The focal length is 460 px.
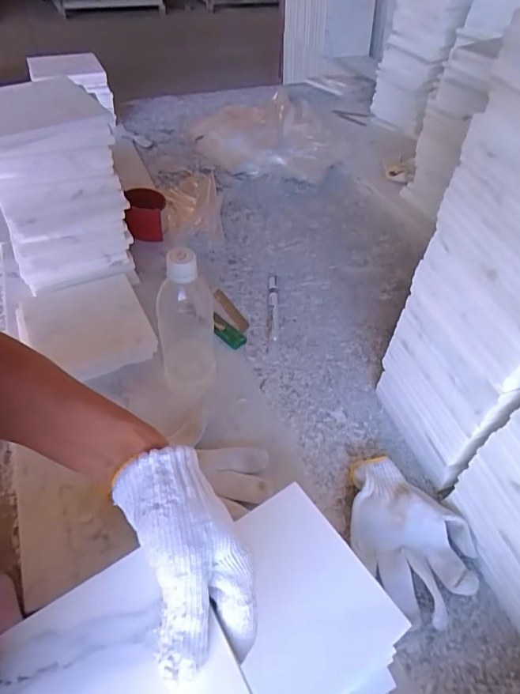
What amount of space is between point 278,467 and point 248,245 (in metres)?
0.457

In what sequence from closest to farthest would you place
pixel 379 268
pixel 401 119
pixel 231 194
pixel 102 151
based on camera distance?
pixel 102 151 < pixel 379 268 < pixel 231 194 < pixel 401 119

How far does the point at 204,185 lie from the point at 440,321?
2.304ft

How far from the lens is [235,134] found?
1.046 metres

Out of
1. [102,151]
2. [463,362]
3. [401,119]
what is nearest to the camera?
[463,362]

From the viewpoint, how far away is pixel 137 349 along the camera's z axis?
614mm

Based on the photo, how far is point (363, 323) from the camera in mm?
717

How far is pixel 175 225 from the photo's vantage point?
2.829 feet

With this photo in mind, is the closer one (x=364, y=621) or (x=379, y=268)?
(x=364, y=621)

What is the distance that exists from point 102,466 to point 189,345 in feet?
0.962

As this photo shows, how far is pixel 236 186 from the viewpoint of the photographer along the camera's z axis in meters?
1.016

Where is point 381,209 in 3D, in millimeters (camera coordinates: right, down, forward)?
(245, -279, 933)

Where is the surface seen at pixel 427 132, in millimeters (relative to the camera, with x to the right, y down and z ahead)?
(311, -397, 853)

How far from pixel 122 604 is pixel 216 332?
0.423 m

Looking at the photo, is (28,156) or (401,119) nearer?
(28,156)

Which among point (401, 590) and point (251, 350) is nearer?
point (401, 590)

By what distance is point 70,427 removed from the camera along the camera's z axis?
12.28 inches

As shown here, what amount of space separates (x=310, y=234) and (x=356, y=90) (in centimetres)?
73.5

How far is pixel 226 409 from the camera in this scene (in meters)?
0.584

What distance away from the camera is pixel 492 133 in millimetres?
341

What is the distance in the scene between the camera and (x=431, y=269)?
0.456 meters

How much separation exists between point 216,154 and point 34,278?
22.71 inches

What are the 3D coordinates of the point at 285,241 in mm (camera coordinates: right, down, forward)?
(48, -195, 854)
